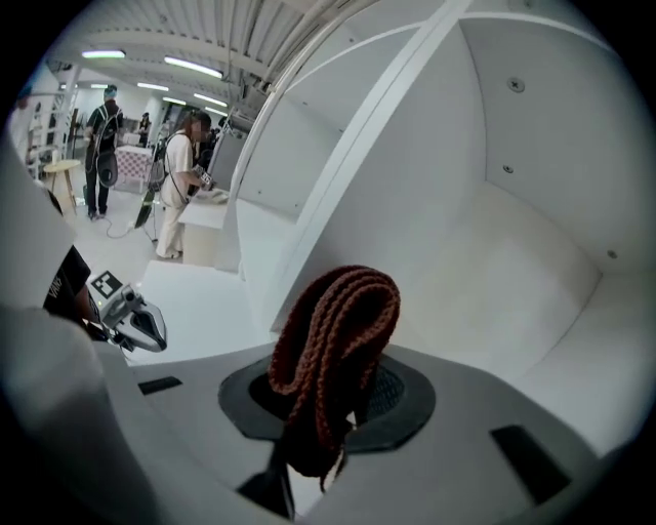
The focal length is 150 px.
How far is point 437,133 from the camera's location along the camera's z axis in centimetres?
8.0

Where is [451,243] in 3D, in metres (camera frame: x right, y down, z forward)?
(0.201, -0.029, 0.216)

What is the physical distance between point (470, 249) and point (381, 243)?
19.3 cm

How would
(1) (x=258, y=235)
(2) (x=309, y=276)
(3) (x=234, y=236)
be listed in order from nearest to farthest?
1. (2) (x=309, y=276)
2. (1) (x=258, y=235)
3. (3) (x=234, y=236)

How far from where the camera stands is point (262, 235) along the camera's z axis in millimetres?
282

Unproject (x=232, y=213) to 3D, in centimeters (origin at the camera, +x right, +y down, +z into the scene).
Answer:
(-46.8, -22.8, 65.7)

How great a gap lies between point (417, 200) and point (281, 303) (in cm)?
14.0

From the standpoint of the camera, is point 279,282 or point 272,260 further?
point 272,260

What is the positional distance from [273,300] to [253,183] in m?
0.41

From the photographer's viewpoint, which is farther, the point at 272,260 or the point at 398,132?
the point at 272,260

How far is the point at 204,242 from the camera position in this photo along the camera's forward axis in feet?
3.03

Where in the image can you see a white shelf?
[513,287]

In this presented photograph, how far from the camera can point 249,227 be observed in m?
0.28

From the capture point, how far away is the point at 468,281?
19.3cm

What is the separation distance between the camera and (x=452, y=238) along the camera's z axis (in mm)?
215

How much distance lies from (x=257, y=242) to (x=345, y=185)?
217 millimetres

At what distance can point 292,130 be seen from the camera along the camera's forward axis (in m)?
0.35

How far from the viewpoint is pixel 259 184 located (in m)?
0.40
